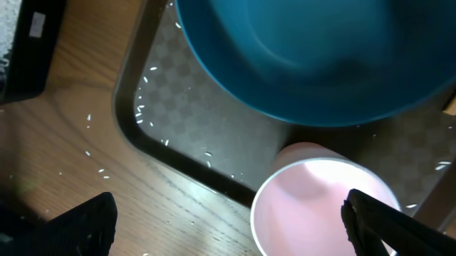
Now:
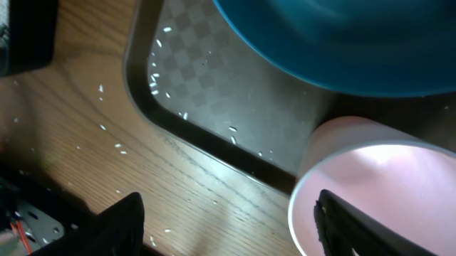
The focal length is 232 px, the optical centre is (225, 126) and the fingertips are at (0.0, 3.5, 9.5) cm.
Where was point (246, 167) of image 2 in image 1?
[220, 187]
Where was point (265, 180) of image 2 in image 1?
[237, 199]
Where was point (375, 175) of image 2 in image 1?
[326, 192]
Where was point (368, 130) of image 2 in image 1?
[315, 151]
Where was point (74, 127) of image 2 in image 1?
[58, 154]
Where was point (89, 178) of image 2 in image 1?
[68, 204]
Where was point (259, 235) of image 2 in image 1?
[233, 254]
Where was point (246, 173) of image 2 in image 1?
[219, 193]
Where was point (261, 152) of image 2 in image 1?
[234, 174]
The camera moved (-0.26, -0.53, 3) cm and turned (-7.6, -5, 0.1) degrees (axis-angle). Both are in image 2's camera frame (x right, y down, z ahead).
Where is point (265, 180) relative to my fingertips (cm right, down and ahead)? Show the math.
Match in image 1: (237, 199)
Lens distortion: small
With the camera's turn undone = (237, 199) rotated by (7.6, 5, -0.1) degrees = (257, 167)
Disparity in y = 167 - 180 = -13 px
Pixels from centre = 167 - 126 = 41 px
Depth = (focal length * move down - pixels from centre * move ahead) / disparity = (232 * (-0.53) - 41 * 3) / (-13) = (-122.96 - 123) / (-13) = -245.96 / (-13) = 18.9 cm
Right of the camera = (x - centre x) * depth / focal length = (265 - 225) * 18.9 / 232 = 3.3 cm
Down from the camera = (y - centre y) * depth / focal length = (180 - 126) * 18.9 / 232 = 4.4 cm
From the fingertips = (right, down, depth) - fingertips = (3.3, 4.4, 18.9) - (0.0, 3.5, 9.5) = (3.3, 0.9, 9.4) cm
Would closing now pinch that exact spot? no
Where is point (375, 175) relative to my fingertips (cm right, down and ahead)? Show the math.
Match in image 1: (326, 192)
Lens distortion: small
With the camera's turn undone = (326, 192) rotated by (7.6, 5, -0.1) degrees = (348, 162)
Disparity in x = 348 - 375 = -27 px
Pixels from centre = 348 - 225 = 123 px
Depth = (focal length * move right - pixels from centre * move ahead) / disparity = (232 * (-0.26) - 123 * 3) / (-27) = (-60.32 - 369) / (-27) = -429.32 / (-27) = 15.9 cm
Right of the camera = (x - centre x) * depth / focal length = (375 - 225) * 15.9 / 232 = 10.3 cm
Down from the camera = (y - centre y) * depth / focal length = (175 - 126) * 15.9 / 232 = 3.4 cm
From the fingertips = (right, down, depth) - fingertips = (10.3, 3.4, 15.9) - (0.0, 3.5, 9.5) = (10.3, -0.1, 6.4) cm
Would closing now pinch that exact spot? no
